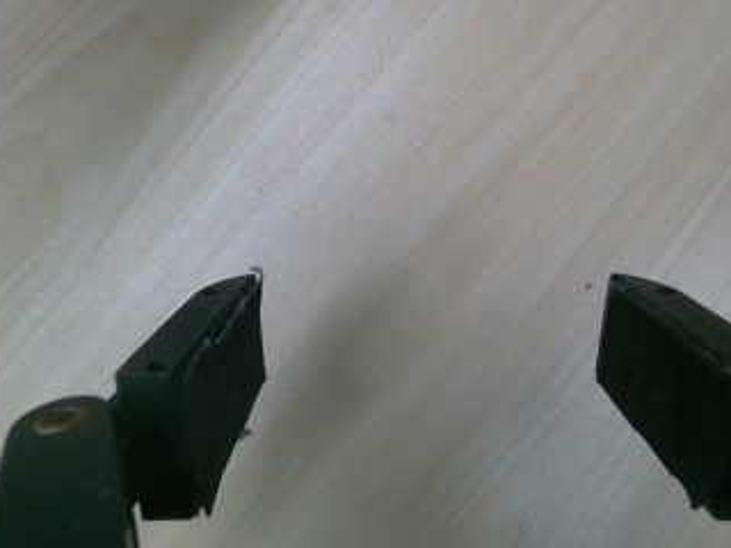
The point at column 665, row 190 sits 153 millimetres from the camera.
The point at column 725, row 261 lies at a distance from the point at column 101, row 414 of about 173 millimetres.
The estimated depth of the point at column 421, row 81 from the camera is 153 millimetres.
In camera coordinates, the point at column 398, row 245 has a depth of 150 millimetres.
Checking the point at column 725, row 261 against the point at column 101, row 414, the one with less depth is the point at column 101, row 414.
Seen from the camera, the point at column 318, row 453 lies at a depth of 147 millimetres.
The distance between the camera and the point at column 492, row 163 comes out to 152 millimetres.
